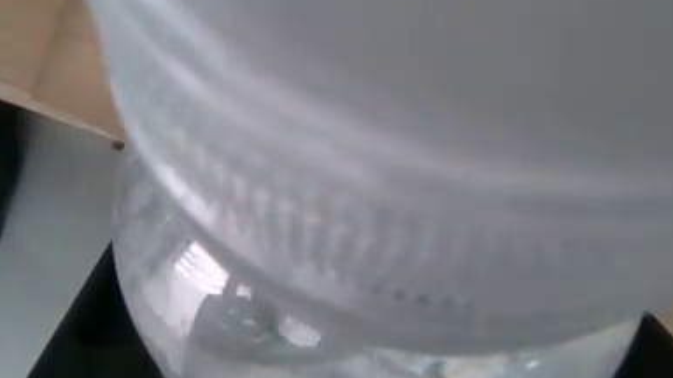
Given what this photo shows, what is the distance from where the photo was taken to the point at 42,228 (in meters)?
1.924

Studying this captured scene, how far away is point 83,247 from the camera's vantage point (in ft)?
5.881

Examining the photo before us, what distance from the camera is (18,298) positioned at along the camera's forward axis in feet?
6.248

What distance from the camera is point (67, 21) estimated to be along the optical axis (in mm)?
784

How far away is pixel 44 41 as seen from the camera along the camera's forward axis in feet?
2.520

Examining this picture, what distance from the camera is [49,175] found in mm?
1980
